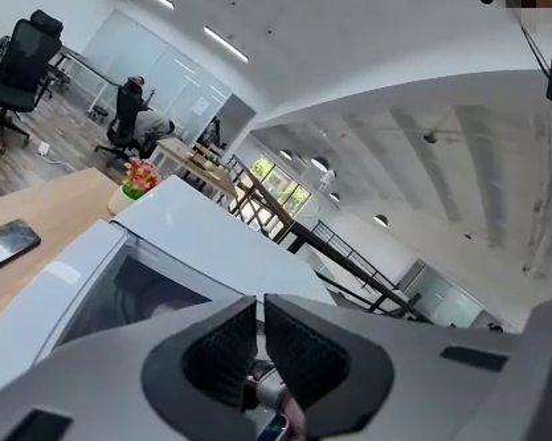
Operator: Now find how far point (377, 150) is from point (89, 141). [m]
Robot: 5.78 m.
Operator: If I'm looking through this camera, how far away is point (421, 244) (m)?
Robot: 5.40 m.
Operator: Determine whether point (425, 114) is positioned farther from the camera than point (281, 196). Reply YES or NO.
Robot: NO.
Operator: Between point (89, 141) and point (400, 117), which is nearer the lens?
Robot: Point (89, 141).
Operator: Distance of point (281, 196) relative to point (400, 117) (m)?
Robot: 3.77 m.
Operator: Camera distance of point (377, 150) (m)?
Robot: 4.52 m.
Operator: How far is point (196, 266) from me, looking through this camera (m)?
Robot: 0.21 m.
